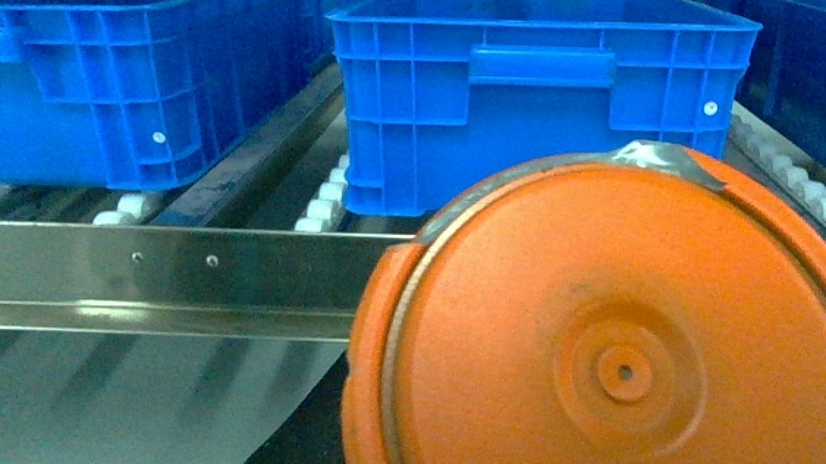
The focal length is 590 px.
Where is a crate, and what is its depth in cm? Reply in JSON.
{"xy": [479, 72], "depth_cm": 42.3}
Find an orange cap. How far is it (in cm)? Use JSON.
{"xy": [618, 328], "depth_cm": 7.7}
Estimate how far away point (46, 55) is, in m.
0.471
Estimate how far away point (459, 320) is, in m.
0.078
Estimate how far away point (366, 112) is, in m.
0.455
